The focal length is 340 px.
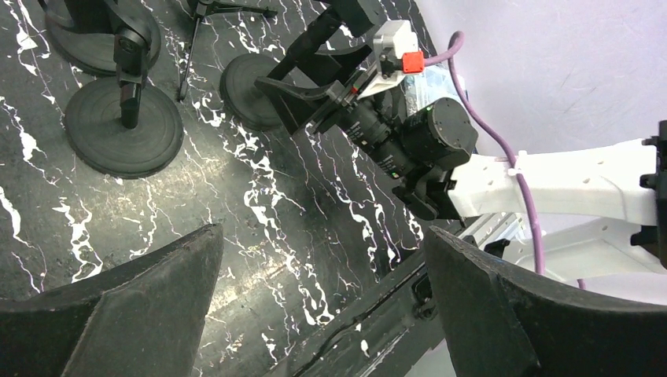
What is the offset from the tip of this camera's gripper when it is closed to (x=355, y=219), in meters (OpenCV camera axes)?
(0.046, 0.026, 0.389)

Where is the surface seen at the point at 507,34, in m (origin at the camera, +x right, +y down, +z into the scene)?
(0.351, -0.306, 0.655)

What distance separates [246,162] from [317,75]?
0.15 metres

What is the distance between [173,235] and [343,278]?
0.808 ft

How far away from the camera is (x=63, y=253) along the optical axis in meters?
0.33

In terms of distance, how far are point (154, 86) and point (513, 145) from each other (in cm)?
69.1

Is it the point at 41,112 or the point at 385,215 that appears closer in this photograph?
the point at 41,112

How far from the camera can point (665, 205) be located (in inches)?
10.29

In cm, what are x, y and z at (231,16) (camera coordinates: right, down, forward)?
(-13.6, -24.9, 47.9)

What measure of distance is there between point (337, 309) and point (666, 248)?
364 millimetres

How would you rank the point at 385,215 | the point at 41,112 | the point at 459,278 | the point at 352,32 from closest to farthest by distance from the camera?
the point at 459,278 → the point at 352,32 → the point at 41,112 → the point at 385,215

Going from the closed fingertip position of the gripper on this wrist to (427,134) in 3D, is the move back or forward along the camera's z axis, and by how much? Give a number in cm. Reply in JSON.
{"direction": "forward", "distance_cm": 19.0}

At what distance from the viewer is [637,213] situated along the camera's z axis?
11.32 inches

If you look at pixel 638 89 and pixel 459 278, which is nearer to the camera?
pixel 459 278

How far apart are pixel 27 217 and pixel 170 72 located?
0.22 metres

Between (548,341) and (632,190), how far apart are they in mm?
300

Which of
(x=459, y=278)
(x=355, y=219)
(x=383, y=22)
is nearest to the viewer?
(x=459, y=278)

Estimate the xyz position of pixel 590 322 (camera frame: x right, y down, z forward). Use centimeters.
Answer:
(4.4, 2.2, 5.6)

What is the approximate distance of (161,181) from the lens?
0.39m

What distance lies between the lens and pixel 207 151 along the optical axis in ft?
1.40

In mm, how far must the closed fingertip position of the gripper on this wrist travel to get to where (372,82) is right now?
230

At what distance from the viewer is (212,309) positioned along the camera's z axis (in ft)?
1.31

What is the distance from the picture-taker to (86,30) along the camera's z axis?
0.22 metres

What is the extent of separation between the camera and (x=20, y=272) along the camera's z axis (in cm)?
31.3

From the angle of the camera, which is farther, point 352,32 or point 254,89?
point 254,89

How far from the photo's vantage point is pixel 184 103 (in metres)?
0.42

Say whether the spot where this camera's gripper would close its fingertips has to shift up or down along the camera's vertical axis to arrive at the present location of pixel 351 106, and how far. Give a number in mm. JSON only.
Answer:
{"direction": "up", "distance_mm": 107}
